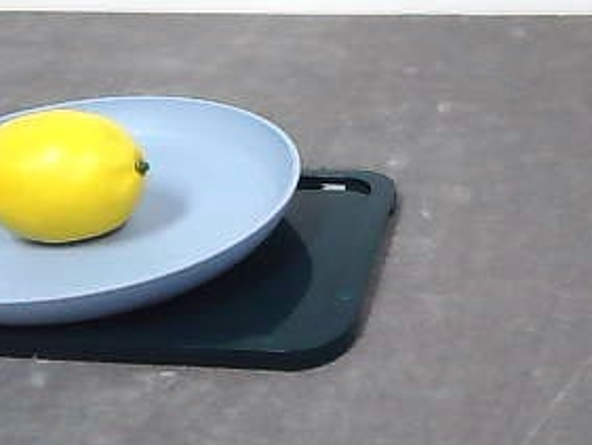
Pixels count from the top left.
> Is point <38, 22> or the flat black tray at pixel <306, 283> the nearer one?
The flat black tray at pixel <306, 283>.
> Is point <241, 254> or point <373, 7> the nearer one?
Point <241, 254>.
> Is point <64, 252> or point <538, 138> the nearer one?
Point <64, 252>.
